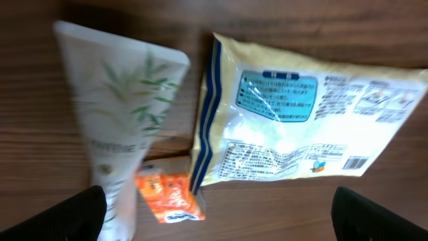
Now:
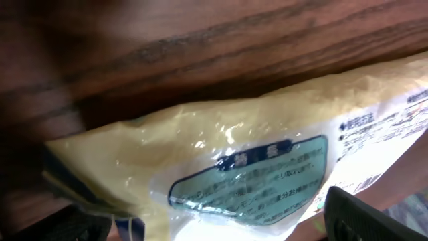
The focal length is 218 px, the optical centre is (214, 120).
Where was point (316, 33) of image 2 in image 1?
[322, 36]
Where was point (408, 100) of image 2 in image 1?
[372, 82]
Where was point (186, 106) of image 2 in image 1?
[255, 46]
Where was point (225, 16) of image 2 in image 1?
[278, 15]
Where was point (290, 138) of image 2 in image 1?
[298, 73]
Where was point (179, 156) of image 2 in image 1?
[248, 63]
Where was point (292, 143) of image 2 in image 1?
[299, 76]
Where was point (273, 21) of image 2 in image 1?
[299, 23]
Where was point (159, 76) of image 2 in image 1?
[244, 35]
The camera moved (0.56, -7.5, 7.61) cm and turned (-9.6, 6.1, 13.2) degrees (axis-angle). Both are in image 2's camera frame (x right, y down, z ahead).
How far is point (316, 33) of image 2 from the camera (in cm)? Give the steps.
In image 1: (322, 36)
Lens distortion: small
With the camera's turn undone = (322, 36) rotated by (9.6, -6.1, -13.2) degrees = (276, -26)
Shift in y = -26 − 33 = -59 px
Pixels from centre = -26 − 120 = -146 px
Depth = (focal length × move down − pixels from centre × move ahead) ÷ shift = (218 × (-7.5) − (-146) × 7.61) ÷ (-59) = (-1635 − (-1111.06)) ÷ (-59) = -523.94 ÷ (-59) = 8.9 cm
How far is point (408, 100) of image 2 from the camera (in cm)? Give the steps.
In image 1: (372, 82)
Lens distortion: small
With the camera's turn undone = (372, 82) rotated by (9.6, -6.1, -13.2) degrees = (330, 14)
Shift in y = 14 − 100 = -86 px
Pixels from centre = 14 − 120 = -106 px
Depth = (focal length × move down − pixels from centre × move ahead) ÷ shift = (218 × (-7.5) − (-106) × 7.61) ÷ (-86) = (-1635 − (-806.66)) ÷ (-86) = -828.34 ÷ (-86) = 9.6 cm
